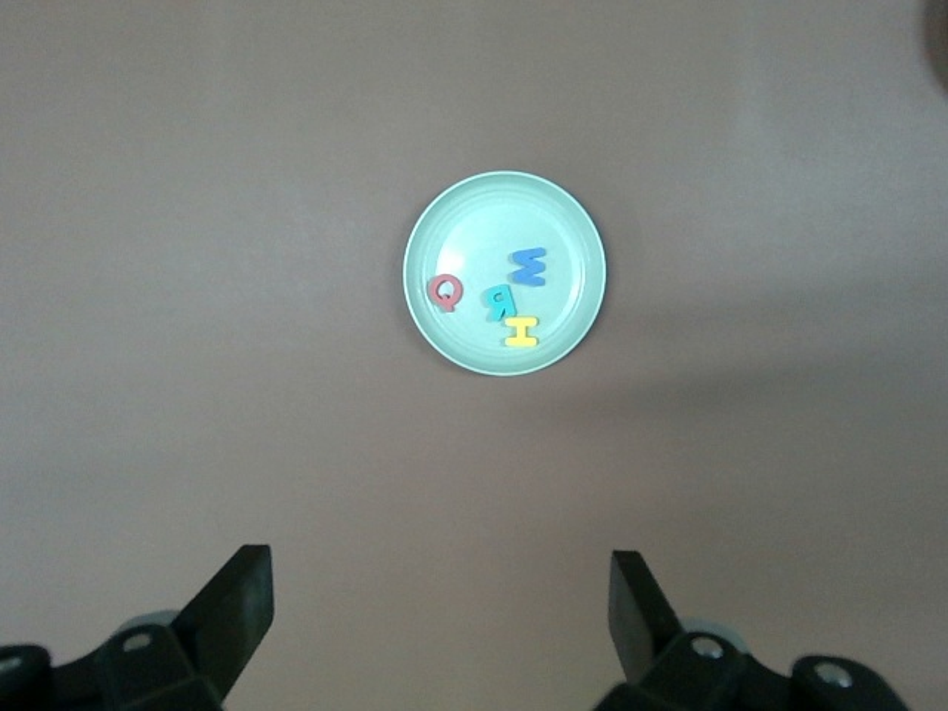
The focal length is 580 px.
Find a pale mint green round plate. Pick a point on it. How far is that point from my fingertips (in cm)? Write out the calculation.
Where the fingertips would meet: at (442, 578), depth ≈ 16.4 cm
Pale mint green round plate: at (572, 222), depth ≈ 56.7 cm
Ahead = object depth − fingertip depth = 56.7 − 16.4 = 40.3 cm
Right of the fingertips ≈ 10.3 cm
Down from the fingertips ≈ -19.9 cm
Straight-line distance = √(ahead² + right² + down²) = √(40.3² + 10.3² + (-19.9)²) = 46.1 cm
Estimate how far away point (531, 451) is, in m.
0.617
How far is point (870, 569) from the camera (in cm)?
62.9
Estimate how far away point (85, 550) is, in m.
0.642
